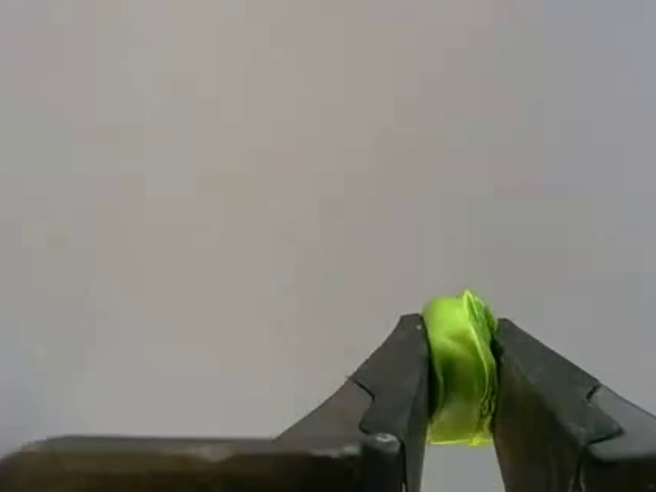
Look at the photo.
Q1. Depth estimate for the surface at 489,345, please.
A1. 8.9 cm.

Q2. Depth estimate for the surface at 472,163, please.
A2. 19.6 cm.

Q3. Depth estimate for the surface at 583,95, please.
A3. 18.5 cm.

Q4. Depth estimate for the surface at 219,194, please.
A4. 20.9 cm.

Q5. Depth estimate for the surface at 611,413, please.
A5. 6.1 cm.

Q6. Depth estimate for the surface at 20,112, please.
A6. 20.7 cm.

